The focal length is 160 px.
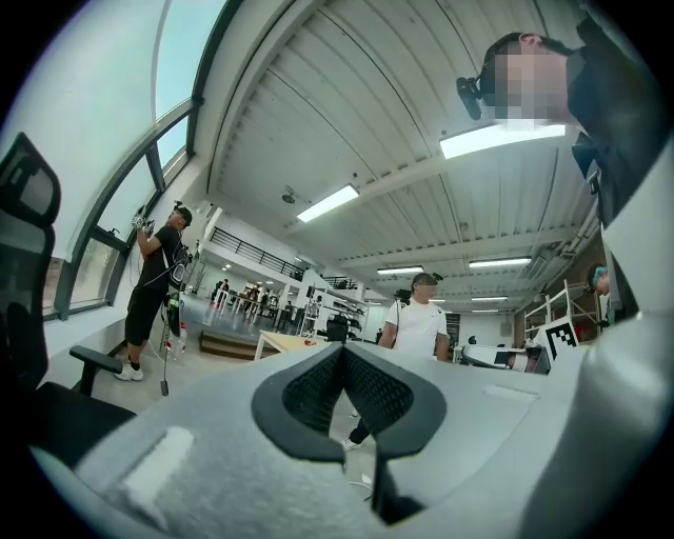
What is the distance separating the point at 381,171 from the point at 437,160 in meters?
0.651

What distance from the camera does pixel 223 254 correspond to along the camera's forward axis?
3.743 m

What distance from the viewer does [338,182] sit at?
204.5 centimetres

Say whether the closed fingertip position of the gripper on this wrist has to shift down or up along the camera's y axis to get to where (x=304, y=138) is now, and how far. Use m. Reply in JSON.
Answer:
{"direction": "up", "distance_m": 1.494}

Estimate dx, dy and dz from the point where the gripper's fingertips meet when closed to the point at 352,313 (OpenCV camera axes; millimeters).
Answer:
(345, 1237, 4040)

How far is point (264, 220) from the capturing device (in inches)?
127.66

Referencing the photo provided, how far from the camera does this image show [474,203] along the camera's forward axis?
167.4cm

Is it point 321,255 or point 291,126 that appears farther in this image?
point 321,255

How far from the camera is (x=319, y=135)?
1.435 metres

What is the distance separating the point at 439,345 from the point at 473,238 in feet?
7.423

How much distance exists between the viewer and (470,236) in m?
2.262

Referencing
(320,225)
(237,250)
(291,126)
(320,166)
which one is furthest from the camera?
(237,250)

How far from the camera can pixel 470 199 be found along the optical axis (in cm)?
164.6

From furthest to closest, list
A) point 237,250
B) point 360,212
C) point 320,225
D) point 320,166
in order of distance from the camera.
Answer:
1. point 237,250
2. point 320,225
3. point 360,212
4. point 320,166

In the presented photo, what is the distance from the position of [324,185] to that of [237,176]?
60.73 inches

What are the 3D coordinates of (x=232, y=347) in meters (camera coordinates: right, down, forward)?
(-1.725, 1.337, 2.107)

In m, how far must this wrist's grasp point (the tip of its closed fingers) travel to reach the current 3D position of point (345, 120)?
1.859

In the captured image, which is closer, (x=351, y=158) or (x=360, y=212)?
(x=351, y=158)

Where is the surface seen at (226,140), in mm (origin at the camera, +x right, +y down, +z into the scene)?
(-1396, -1558, 1418)

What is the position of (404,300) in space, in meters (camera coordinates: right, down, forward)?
(0.577, 0.309, 1.314)

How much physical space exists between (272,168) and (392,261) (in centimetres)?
302.6

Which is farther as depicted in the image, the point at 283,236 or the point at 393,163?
the point at 283,236

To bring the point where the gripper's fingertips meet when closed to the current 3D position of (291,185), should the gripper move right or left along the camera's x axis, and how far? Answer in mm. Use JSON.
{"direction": "left", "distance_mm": 756}

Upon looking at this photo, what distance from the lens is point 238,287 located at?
418.8 centimetres

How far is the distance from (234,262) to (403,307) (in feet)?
14.031

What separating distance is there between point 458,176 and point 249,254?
4668mm

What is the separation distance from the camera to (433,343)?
43.07 inches
